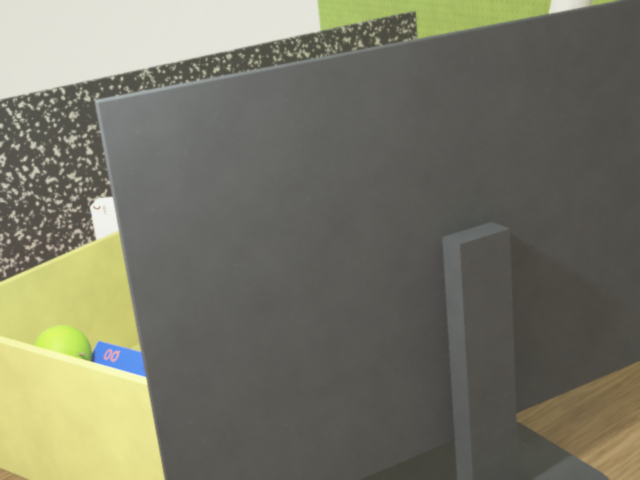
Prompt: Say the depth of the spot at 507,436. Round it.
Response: 0.89 m

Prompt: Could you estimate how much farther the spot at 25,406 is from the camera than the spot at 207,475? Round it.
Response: 0.22 m

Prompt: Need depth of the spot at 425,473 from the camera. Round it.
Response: 0.96 m

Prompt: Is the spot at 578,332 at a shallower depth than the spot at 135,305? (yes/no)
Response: no

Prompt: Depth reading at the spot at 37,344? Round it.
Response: 1.03 m

